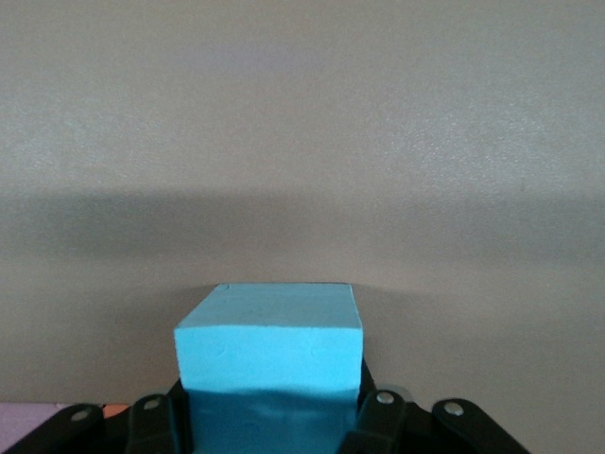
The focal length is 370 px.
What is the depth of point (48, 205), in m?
0.169
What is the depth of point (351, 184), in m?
0.165
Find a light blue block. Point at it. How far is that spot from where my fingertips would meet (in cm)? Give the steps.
Where the fingertips would meet: at (280, 361), depth: about 16.4 cm
Light blue block: at (269, 354), depth: about 11.0 cm
Forward = object depth - fingertip depth = 11.0 - 16.4 = -5.4 cm
Right of the fingertips: about 0.0 cm
Down from the fingertips: about -2.2 cm
Total distance = sqrt(forward^2 + right^2 + down^2) = sqrt((-5.4)^2 + 0.0^2 + (-2.2)^2) = 5.8 cm
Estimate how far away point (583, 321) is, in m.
0.172
